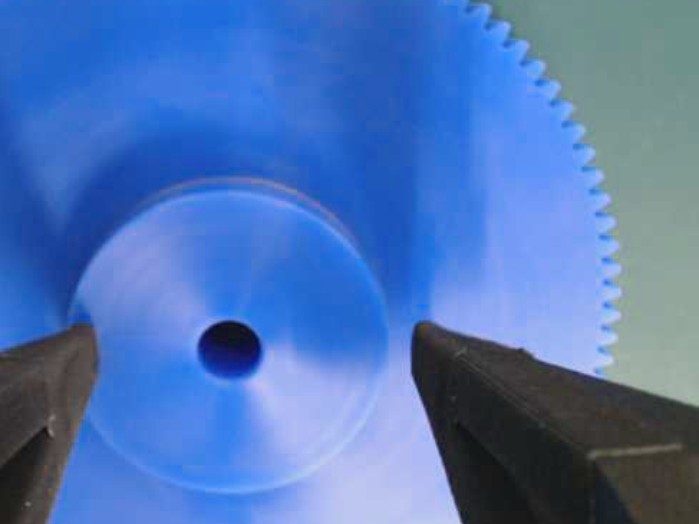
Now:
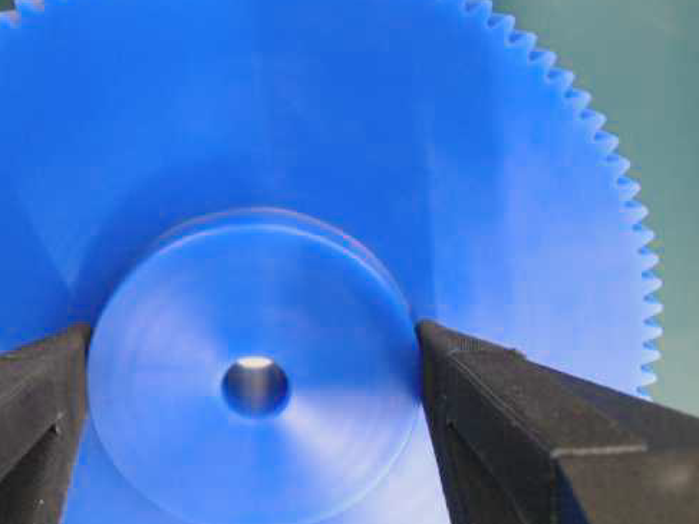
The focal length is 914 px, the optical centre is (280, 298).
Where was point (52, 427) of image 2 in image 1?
on the gripper
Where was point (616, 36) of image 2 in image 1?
out of view
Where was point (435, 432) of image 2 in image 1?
on the gripper
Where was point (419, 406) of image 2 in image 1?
moved
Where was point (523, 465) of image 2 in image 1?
on the gripper
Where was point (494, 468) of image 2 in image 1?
on the gripper
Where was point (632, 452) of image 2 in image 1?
on the gripper
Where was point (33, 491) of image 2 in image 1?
on the gripper
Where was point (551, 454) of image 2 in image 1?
on the gripper
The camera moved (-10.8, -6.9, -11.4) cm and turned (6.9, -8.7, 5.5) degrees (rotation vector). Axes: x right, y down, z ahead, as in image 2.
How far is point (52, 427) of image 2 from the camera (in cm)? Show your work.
In image 1: it moves with the camera, so can't triangulate
Estimated depth ≈ 14.3 cm
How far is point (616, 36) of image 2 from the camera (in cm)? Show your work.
In image 1: out of view, so can't triangulate
Estimated depth ≈ 26.2 cm
